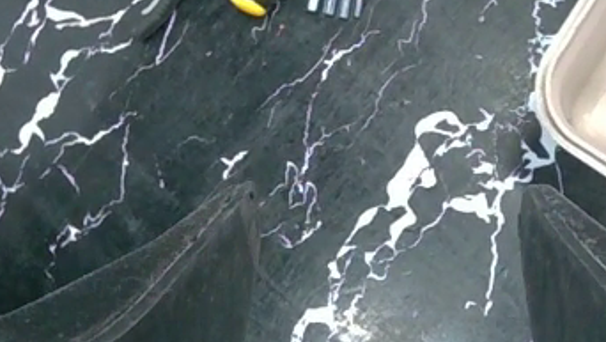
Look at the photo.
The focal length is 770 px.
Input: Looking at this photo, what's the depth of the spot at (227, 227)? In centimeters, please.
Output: 12.6
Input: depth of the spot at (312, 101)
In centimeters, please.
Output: 36.0
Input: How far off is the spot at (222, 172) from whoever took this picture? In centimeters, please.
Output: 37.1
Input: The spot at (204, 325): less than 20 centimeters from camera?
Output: yes
